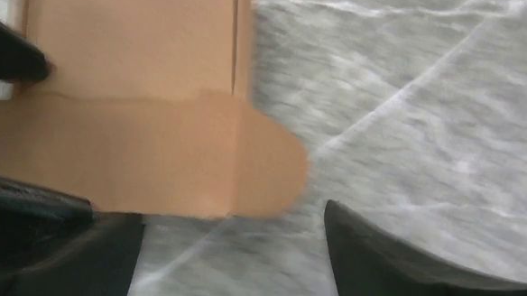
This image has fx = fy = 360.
Looking at the image, does the box at (143, 124) sit to the right of the end effector?
a. Yes
b. No
Answer:
b.
I need the approach-axis distance from the fingertips to the box at (143, 124).
a. 49 millimeters
b. 27 millimeters
Answer:
b.
